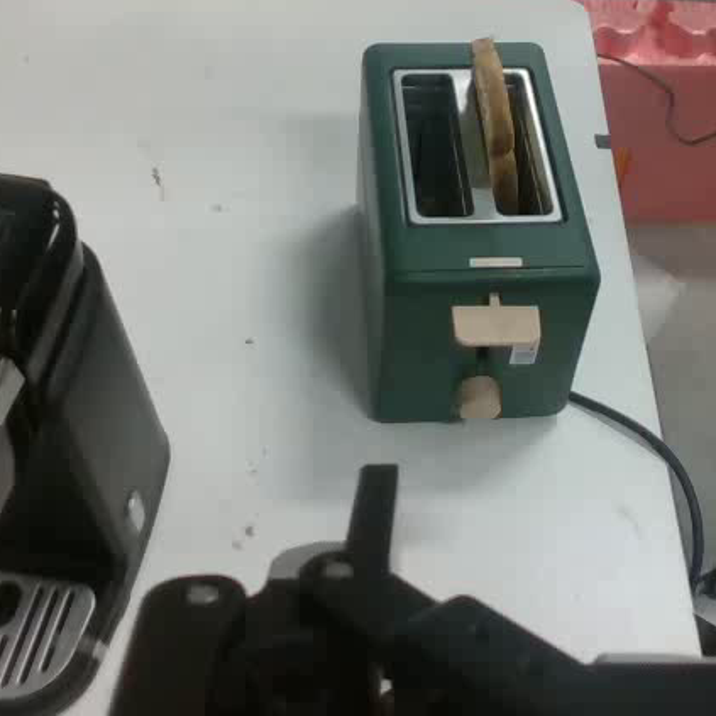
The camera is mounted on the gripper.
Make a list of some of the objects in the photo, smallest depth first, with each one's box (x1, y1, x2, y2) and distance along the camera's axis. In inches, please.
- green toaster: [359, 44, 599, 421], 23.4 in
- bread slice: [472, 37, 520, 215], 24.3 in

